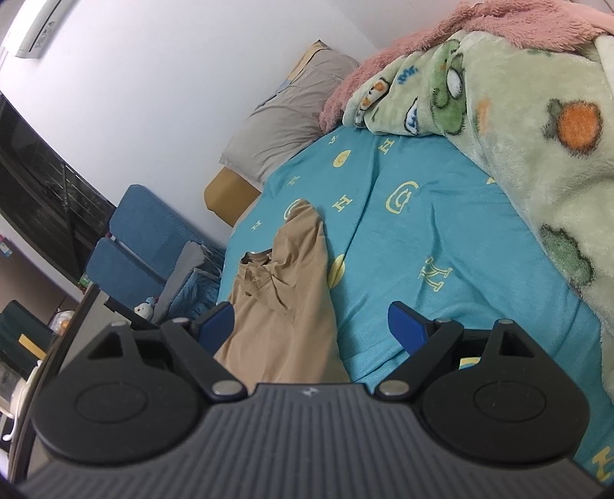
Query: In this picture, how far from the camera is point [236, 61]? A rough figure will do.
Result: About 108 centimeters.
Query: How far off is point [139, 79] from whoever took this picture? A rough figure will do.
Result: About 103 centimeters.
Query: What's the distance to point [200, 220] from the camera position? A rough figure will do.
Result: About 142 centimeters.
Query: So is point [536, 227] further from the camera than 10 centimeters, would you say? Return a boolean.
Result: True
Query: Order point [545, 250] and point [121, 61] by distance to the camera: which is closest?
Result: Point [545, 250].
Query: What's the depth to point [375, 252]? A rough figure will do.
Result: About 45 centimeters.
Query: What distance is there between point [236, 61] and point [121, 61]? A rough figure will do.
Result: About 61 centimeters.
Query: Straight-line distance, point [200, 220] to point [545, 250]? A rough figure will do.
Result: About 146 centimeters.
